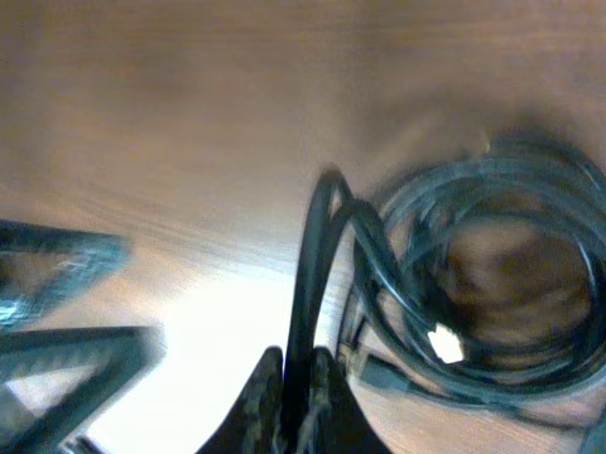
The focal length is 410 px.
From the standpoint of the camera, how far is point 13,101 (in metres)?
0.510

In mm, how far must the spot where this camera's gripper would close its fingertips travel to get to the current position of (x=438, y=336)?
144

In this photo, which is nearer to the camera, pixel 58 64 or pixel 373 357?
pixel 373 357

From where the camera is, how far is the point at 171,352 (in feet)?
1.281

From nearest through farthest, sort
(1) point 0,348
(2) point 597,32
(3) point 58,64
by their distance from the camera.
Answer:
(1) point 0,348
(2) point 597,32
(3) point 58,64

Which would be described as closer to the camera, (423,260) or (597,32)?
(597,32)

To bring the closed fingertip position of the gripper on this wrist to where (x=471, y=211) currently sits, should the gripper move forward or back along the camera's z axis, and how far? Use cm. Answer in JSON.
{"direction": "forward", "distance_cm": 10.8}

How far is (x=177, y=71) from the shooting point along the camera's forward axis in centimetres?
32.0

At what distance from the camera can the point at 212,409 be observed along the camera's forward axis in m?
0.365

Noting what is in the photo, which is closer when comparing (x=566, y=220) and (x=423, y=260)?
(x=566, y=220)

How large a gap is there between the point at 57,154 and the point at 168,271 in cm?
22.2

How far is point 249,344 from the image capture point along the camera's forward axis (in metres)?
0.322

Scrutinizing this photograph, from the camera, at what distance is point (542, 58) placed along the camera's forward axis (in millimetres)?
180

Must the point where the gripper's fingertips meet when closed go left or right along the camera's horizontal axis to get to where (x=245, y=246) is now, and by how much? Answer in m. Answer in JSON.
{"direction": "left", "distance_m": 0.041}

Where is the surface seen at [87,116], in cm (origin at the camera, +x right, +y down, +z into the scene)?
(-21.9, -11.2, 41.0)

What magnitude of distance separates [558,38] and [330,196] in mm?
138

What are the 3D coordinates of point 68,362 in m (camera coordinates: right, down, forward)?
(-0.070, 0.040, 0.120)

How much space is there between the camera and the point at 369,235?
0.759 ft

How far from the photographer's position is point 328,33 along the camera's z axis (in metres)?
0.238

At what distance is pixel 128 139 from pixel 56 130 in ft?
0.475

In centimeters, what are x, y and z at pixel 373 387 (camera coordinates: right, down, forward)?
(4.4, 10.2, 26.1)

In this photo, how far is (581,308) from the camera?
0.186 m

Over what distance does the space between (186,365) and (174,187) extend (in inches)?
6.50

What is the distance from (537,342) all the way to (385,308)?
0.250 feet

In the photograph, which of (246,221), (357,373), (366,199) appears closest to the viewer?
(366,199)

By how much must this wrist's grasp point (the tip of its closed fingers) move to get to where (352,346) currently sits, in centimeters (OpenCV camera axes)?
(3.3, 4.1, 16.6)

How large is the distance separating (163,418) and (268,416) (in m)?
0.417
